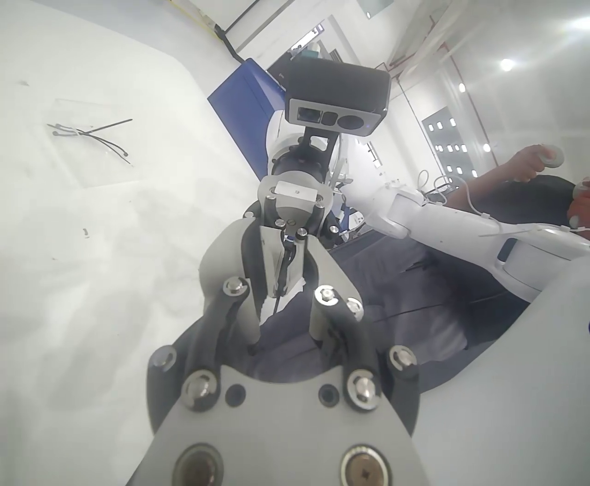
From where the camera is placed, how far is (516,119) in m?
4.44

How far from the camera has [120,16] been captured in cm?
154.8

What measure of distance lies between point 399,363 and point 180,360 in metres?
0.07

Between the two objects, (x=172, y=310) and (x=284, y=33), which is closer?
(x=172, y=310)

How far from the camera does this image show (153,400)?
0.192 feet

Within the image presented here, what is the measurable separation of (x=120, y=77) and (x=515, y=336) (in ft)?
2.38

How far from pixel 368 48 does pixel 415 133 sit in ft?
8.64

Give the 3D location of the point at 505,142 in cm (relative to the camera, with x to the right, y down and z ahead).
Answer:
(543.5, -248.3, 507.0)

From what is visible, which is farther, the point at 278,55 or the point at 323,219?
the point at 278,55

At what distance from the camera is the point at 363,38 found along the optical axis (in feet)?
17.03

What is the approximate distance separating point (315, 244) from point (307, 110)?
9.8 centimetres

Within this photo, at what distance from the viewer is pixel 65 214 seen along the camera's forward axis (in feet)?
0.73

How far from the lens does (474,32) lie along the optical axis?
13.846ft

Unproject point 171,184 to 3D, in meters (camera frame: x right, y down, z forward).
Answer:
(-0.199, -0.100, 0.377)

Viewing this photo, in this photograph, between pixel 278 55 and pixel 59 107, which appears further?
pixel 278 55

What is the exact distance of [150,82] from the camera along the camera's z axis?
44.9 cm

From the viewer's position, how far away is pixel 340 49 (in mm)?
5367

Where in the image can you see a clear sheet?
[91, 152]
